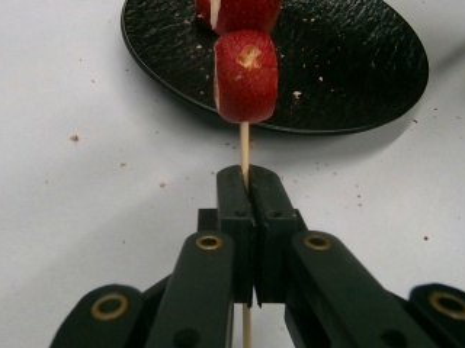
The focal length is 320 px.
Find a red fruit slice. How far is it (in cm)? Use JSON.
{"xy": [244, 54], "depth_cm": 8.8}
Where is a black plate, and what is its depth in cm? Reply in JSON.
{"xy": [352, 54], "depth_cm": 22.5}
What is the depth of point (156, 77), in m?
0.170
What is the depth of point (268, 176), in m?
0.097
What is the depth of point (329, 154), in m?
0.183
